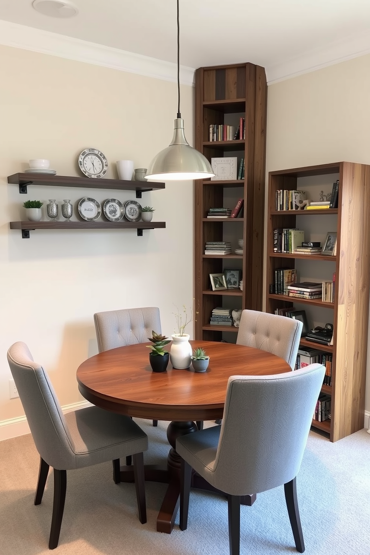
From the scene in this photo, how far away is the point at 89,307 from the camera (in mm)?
3318

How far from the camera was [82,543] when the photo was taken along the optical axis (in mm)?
2023

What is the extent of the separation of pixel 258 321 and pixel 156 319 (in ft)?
2.34

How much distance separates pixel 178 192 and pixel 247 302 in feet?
3.55

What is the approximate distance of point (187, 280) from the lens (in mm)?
3859

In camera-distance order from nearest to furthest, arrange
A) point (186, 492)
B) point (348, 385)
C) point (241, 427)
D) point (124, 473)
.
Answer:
point (241, 427)
point (186, 492)
point (124, 473)
point (348, 385)

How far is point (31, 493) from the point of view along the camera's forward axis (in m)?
2.40

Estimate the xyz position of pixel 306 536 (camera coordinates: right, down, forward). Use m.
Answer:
(0.57, 1.21, 2.07)

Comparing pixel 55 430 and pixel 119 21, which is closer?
pixel 55 430

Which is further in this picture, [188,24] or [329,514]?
[188,24]

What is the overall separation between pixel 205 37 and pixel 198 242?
5.10ft

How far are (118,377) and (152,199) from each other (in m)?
1.79

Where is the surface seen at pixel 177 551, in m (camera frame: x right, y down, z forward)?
(-0.03, 1.22, 1.98)

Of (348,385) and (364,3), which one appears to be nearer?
(364,3)

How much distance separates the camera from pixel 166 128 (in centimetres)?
361

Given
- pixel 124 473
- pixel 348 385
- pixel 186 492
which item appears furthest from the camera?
pixel 348 385

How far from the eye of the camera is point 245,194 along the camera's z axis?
362 centimetres

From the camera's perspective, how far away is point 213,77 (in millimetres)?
3639

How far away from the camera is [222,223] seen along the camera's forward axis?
4012mm

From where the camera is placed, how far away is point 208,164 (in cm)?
214

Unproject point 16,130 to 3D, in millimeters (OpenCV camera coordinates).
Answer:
(-1095, -957, 2904)

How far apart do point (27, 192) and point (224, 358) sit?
1697 mm

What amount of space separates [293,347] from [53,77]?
2366 mm
